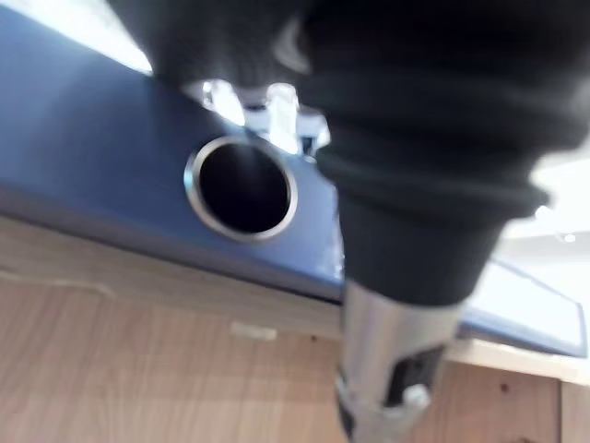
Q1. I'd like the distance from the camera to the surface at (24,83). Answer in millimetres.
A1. 64 millimetres

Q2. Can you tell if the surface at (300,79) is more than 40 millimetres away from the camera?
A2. yes

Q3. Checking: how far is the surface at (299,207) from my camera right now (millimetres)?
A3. 99 millimetres

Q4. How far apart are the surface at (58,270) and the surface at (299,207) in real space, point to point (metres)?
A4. 0.097 metres

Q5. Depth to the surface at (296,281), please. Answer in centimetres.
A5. 10.7 centimetres

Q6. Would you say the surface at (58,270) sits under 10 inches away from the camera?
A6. yes

